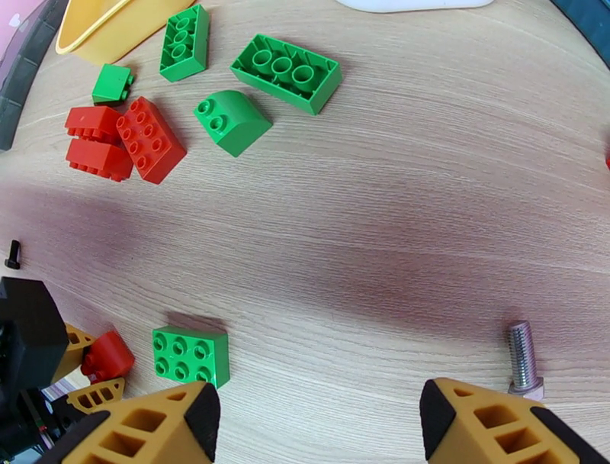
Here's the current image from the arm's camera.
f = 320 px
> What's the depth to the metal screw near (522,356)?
14.0 centimeters
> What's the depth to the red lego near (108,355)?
19.0 centimeters
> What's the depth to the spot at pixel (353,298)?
17.5 centimeters
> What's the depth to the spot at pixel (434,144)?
17.1 centimeters
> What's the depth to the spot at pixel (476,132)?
16.6 centimeters
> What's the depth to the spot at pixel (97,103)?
21.4 centimeters
